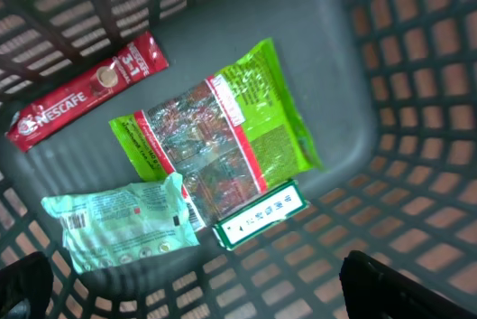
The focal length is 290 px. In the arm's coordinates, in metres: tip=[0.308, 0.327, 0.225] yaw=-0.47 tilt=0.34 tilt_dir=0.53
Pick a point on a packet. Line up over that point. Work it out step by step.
Packet: at (138, 61)
Going straight down, the gripper lands at: (160, 164)
Error right in the image ≈ -0.018 m
Error up in the image ≈ 0.093 m
Image right, in the arm's axes = (cos(yaw), sin(yaw)) = (cos(-0.47), sin(-0.47)) = (0.892, -0.453)
Image up, in the arm's axes = (-sin(yaw), cos(yaw)) = (0.453, 0.892)
Move = error right × image right + error up × image up = -0.018 × (0.892, -0.453) + 0.093 × (0.453, 0.892) = (0.026, 0.091) m
Goal = tip + move = (0.308, 0.327) + (0.026, 0.091) = (0.334, 0.418) m
Length of the move = √(0.026² + 0.091²) = 0.095 m
Lined up already (within 0.02 m)? 0.095 ≥ 0.02, so no
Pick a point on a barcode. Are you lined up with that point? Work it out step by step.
Barcode: at (74, 220)
Going straight down, the gripper lands at: (160, 164)
Error right in the image ≈ -0.078 m
Error up in the image ≈ -0.047 m
Image right, in the arm's axes = (cos(yaw), sin(yaw)) = (cos(-0.47), sin(-0.47)) = (0.892, -0.453)
Image up, in the arm's axes = (-sin(yaw), cos(yaw)) = (0.453, 0.892)
Move = error right × image right + error up × image up = -0.078 × (0.892, -0.453) + (-0.047) × (0.453, 0.892) = (-0.091, -0.007) m
Goal = tip + move = (0.308, 0.327) + (-0.091, -0.007) = (0.217, 0.320) m
Length of the move = √((-0.091)² + (-0.007)²) = 0.091 m
Lined up (within 0.02 m)? 0.091 ≥ 0.02, so no
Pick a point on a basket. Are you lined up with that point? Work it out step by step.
Basket: at (382, 58)
Going straight down, the gripper lands at: (160, 164)
Error right in the image ≈ 0.214 m
Error up in the image ≈ 0.101 m
Image right, in the arm's axes = (cos(yaw), sin(yaw)) = (cos(-0.47), sin(-0.47)) = (0.892, -0.453)
Image up, in the arm's axes = (-sin(yaw), cos(yaw)) = (0.453, 0.892)
Move = error right × image right + error up × image up = 0.214 × (0.892, -0.453) + 0.101 × (0.453, 0.892) = (0.237, -0.007) m
Goal = tip + move = (0.308, 0.327) + (0.237, -0.007) = (0.545, 0.320) m
Length of the move = √(0.237² + (-0.007)²) = 0.237 m
Lined up (within 0.02 m)? 0.237 ≥ 0.02, so no
